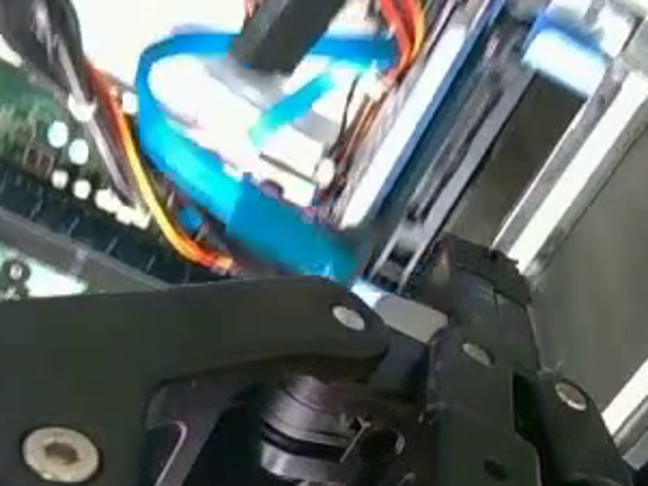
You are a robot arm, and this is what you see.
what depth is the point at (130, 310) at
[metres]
I'd estimate 0.094 metres.
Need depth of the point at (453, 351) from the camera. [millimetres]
118 millimetres or so.
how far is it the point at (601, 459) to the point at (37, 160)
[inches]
My estimate is 11.4 inches.
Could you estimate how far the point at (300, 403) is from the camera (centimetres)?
I'd say 10.6 centimetres.
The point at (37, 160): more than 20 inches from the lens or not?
no
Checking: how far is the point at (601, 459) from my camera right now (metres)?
0.110 metres from the camera.
